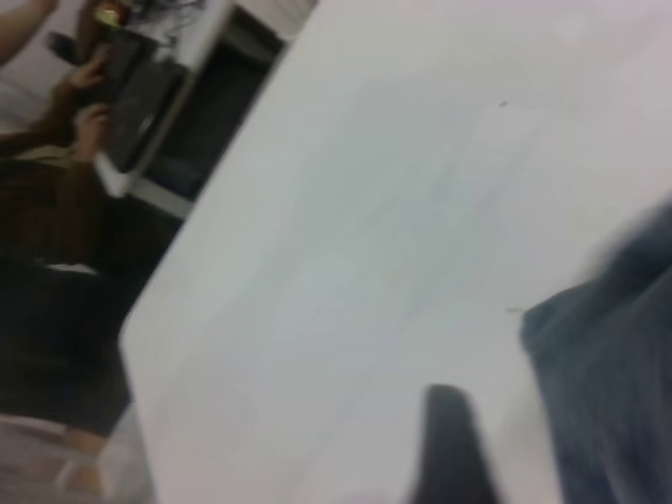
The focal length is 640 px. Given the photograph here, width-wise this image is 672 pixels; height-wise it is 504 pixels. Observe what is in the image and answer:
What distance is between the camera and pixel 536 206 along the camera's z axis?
346mm

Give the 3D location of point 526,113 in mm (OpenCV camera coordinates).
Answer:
(115, -84, 376)

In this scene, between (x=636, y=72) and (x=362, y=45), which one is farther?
(x=362, y=45)

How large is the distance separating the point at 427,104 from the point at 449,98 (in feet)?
0.068

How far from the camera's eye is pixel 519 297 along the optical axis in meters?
0.333

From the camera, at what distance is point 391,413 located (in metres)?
0.373

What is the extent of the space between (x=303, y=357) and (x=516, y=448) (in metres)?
0.188

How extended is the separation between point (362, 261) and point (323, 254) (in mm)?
49

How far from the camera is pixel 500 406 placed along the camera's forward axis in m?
0.318

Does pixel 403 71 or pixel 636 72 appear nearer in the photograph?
pixel 636 72

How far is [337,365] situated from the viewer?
425 mm

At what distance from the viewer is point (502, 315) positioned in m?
0.336

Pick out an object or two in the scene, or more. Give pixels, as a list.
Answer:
- person [63, 189]

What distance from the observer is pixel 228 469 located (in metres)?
0.479

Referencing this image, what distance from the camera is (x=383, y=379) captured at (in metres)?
0.387

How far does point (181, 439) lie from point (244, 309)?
4.86 inches

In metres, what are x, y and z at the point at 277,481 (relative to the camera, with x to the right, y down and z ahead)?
(-0.035, 0.151, 0.431)
